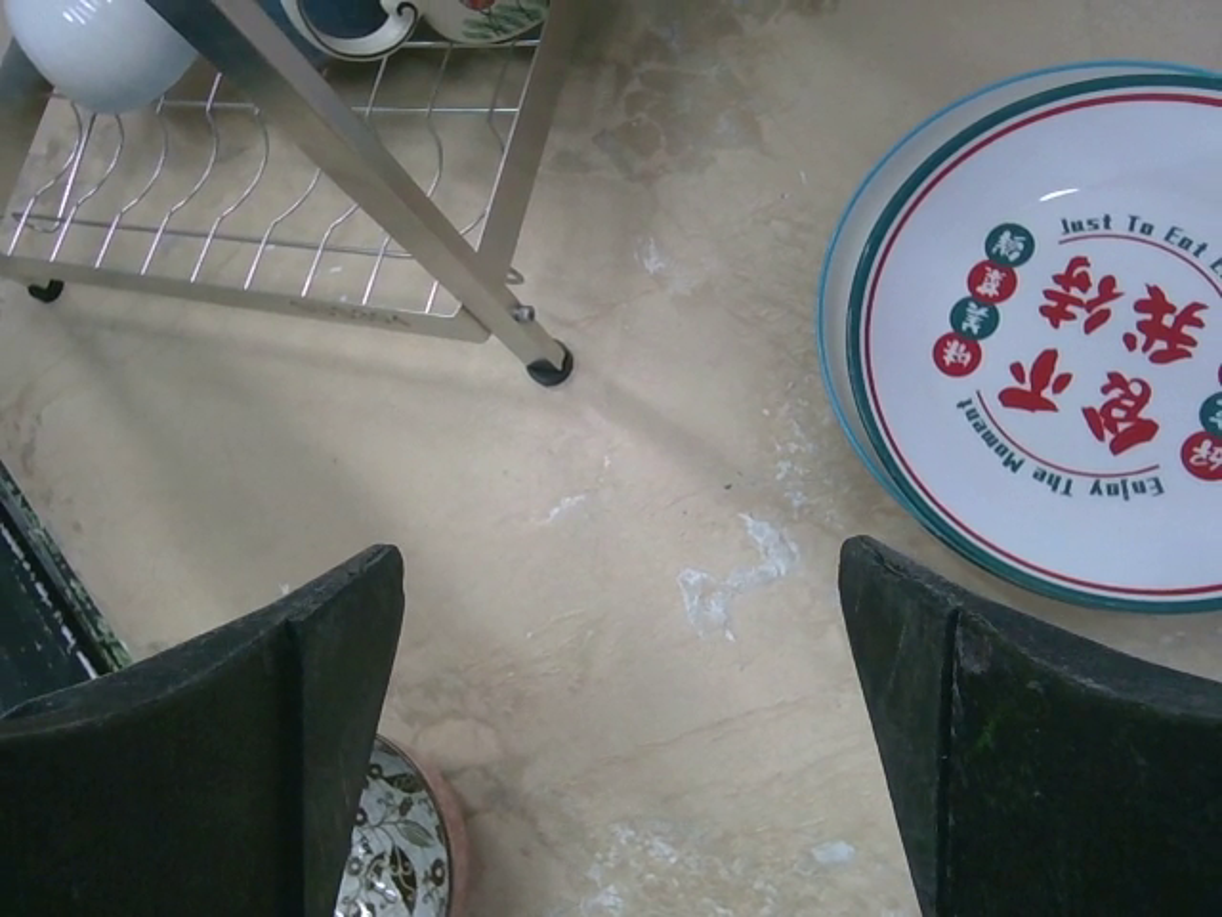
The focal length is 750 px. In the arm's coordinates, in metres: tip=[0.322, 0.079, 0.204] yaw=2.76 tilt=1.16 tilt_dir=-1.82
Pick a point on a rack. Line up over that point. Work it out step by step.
Rack: pixel (358, 195)
Where the gripper would land: (751, 609)
Gap right in the picture ~ -0.094 m
Gap up in the picture ~ 0.117 m
Picture right, in the arm's axes = (cos(yaw), sin(yaw)) = (cos(2.76), sin(2.76)) = (-0.928, 0.372)
Picture up, in the arm's axes = (-sin(yaw), cos(yaw)) = (-0.372, -0.928)
Move = gap right * picture right + gap up * picture up = -0.094 * (-0.928, 0.372) + 0.117 * (-0.372, -0.928) = (0.044, -0.144) m
Target = tip + move = (0.322, 0.079) + (0.044, -0.144) = (0.366, -0.065) m
Distance to move = sqrt(0.044**2 + (-0.144)**2) = 0.151 m
Lined up before moving (within 0.02 m)? 0.151 >= 0.02, so no
